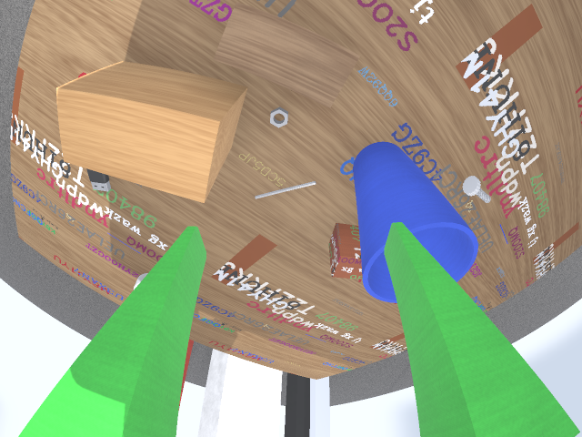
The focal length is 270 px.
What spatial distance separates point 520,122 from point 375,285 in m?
0.21

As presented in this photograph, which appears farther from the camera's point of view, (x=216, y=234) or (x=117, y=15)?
(x=216, y=234)

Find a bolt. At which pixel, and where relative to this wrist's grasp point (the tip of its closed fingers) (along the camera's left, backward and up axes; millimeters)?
[474, 188], offset (-168, -107, 36)

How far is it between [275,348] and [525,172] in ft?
1.63

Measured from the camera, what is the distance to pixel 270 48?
12.4 centimetres

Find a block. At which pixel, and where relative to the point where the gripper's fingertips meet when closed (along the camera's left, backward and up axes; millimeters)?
(150, 126), offset (74, -22, 55)

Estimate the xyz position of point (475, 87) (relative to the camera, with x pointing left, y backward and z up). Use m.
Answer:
(-0.149, -0.160, 0.105)

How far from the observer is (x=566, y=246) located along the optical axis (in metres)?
0.28

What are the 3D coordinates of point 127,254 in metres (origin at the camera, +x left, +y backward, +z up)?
(0.220, -0.309, -0.048)

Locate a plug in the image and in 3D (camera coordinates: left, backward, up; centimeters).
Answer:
(99, 180), at (19.6, -22.1, 3.9)

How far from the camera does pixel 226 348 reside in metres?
0.49

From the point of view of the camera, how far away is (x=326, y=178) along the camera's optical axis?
0.743ft

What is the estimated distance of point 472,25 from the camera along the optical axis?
5.01 inches

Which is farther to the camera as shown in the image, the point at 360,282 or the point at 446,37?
the point at 360,282

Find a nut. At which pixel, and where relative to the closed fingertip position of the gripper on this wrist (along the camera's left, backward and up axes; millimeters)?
[275, 120], offset (13, -93, 81)

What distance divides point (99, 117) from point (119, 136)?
0.02m

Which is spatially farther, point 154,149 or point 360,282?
point 360,282

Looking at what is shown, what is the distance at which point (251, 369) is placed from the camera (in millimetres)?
1141

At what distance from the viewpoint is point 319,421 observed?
1.95 meters

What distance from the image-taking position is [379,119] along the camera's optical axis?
7.41 inches

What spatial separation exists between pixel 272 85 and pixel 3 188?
2307 mm

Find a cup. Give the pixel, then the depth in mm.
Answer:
[409, 204], 127 mm
